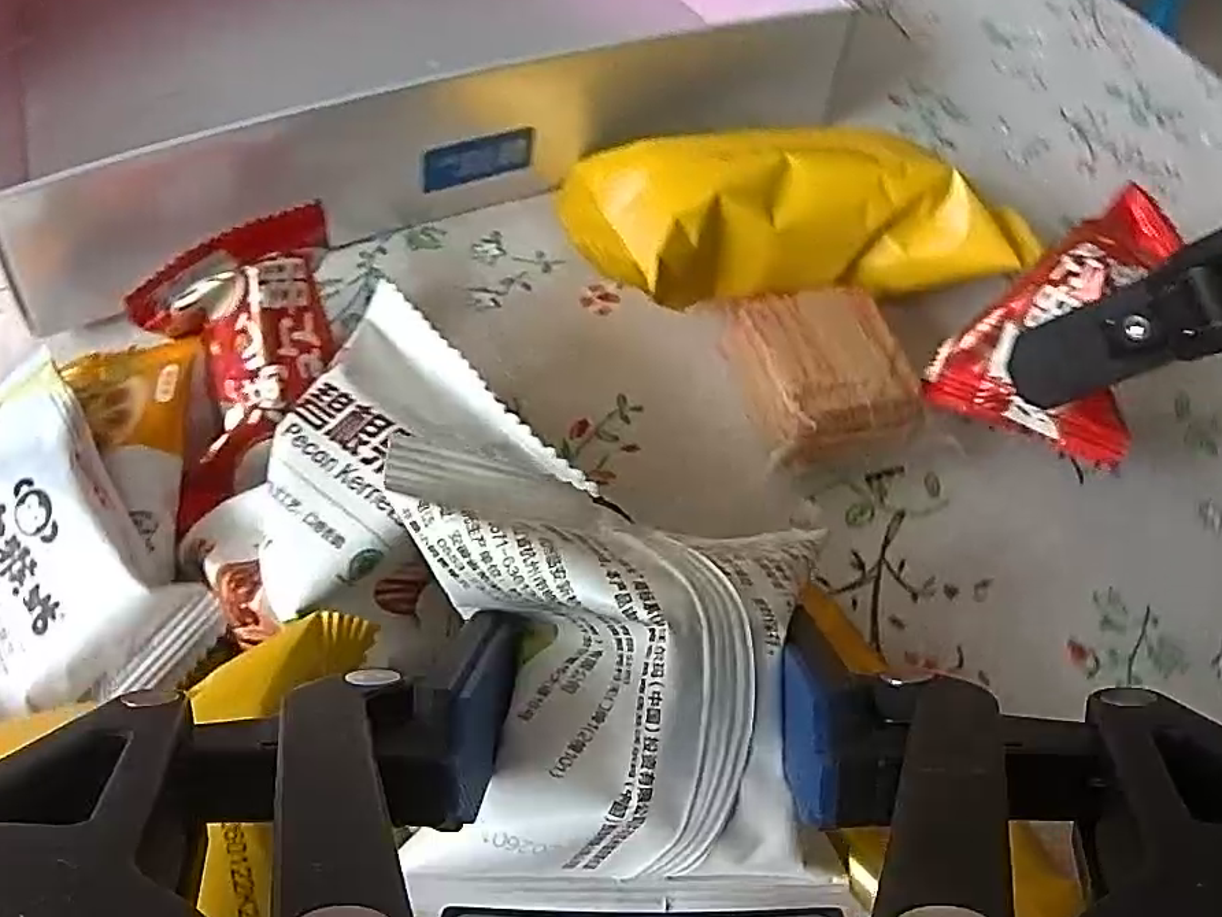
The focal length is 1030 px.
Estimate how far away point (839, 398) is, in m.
0.224
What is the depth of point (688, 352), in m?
0.252
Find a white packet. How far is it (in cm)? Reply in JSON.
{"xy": [15, 538], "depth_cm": 16.7}
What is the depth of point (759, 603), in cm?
13.1
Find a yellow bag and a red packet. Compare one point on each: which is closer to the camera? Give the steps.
Yellow bag: pixel (715, 215), depth: about 23.5 cm
Red packet: pixel (1119, 247), depth: about 21.3 cm
Compare the depths: 21.3 < 23.5
Answer: red packet
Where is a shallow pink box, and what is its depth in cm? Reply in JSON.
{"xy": [381, 23], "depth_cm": 34.1}
